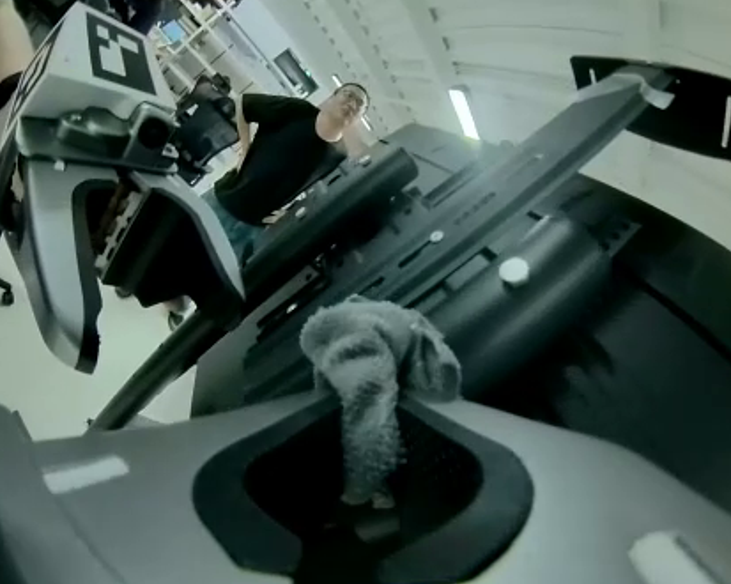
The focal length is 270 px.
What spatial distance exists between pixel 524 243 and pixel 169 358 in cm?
42.7

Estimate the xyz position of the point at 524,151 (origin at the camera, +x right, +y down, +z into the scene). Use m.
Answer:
(0.150, -0.128, 0.205)

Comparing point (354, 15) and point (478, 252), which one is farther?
point (354, 15)

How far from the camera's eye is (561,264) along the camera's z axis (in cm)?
10.2

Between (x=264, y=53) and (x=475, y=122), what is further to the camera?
(x=264, y=53)

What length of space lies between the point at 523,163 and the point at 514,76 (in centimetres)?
209.6

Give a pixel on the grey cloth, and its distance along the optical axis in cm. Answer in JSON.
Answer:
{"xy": [370, 365], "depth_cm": 9.9}

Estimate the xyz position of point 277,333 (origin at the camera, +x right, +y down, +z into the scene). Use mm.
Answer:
(-91, 44, 272)

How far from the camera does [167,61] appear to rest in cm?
267.7

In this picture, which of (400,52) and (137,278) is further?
(400,52)

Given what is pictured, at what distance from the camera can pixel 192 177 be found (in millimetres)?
2028

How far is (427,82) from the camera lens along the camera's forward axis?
2.40 metres

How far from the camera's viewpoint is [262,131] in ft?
3.73

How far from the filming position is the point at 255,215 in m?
1.30

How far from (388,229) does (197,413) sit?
38.7cm

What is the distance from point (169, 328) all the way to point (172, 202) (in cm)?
186.3

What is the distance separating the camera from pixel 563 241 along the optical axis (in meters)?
0.10

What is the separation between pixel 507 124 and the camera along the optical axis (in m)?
1.90
